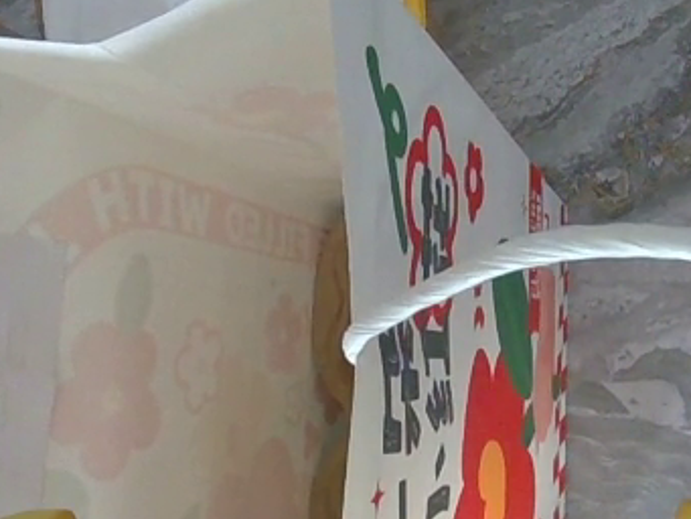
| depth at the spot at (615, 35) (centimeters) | 37.6 |
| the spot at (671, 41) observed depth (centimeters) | 36.4 |
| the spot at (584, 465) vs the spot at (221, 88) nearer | spot at (221, 88) |
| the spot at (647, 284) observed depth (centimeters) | 35.8 |
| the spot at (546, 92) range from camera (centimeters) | 38.6 |
